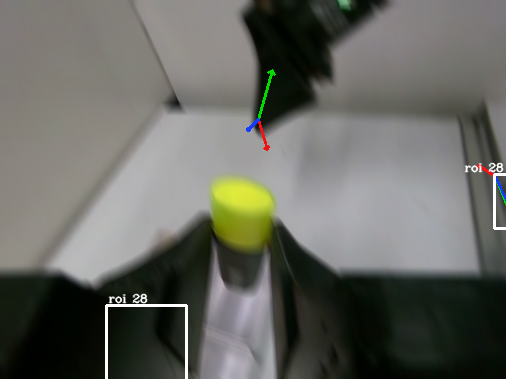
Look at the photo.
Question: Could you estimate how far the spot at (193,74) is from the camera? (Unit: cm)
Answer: 81 cm.

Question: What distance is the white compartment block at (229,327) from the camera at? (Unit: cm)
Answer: 43 cm.

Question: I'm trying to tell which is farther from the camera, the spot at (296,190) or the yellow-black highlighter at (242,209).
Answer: The spot at (296,190).

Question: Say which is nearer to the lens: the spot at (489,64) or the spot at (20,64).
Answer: The spot at (20,64).

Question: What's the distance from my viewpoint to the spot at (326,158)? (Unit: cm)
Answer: 61 cm.

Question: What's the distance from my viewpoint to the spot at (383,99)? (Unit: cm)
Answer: 70 cm.

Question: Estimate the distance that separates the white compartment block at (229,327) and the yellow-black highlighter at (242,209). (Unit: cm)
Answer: 36 cm.

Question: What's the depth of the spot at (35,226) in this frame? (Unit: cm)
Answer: 55 cm.

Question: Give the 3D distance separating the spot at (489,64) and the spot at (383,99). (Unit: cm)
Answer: 20 cm.

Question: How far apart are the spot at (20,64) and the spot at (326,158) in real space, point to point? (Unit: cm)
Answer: 55 cm.

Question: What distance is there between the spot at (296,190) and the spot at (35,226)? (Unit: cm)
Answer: 48 cm.

